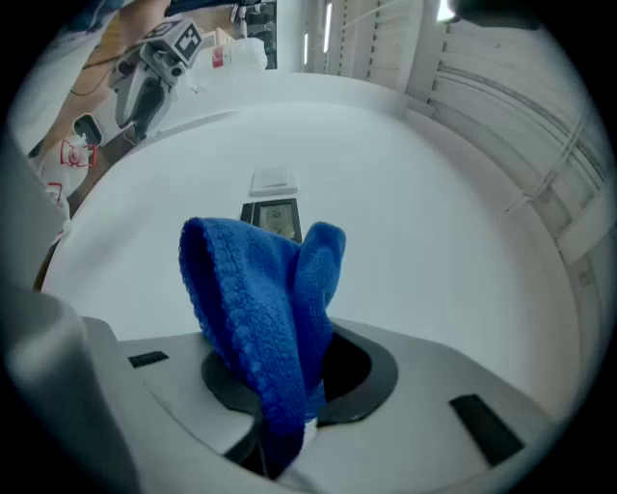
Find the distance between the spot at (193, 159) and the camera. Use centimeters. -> 34.4 centimeters
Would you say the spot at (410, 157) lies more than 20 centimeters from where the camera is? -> Yes
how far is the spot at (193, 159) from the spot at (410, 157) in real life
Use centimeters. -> 67.9 centimeters
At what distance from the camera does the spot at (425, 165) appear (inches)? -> 13.8 inches
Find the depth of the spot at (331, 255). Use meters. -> 0.091 meters
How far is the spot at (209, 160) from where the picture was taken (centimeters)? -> 33.1 centimeters
